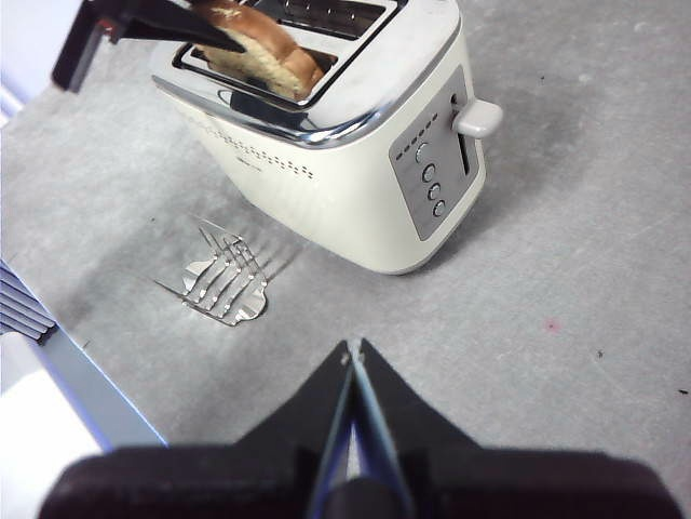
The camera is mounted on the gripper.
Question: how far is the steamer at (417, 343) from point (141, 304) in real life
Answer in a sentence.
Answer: I don't see any steamer in this image.

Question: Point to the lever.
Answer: (477, 116)

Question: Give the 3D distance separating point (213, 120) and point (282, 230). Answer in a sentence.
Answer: They're about 160 mm apart.

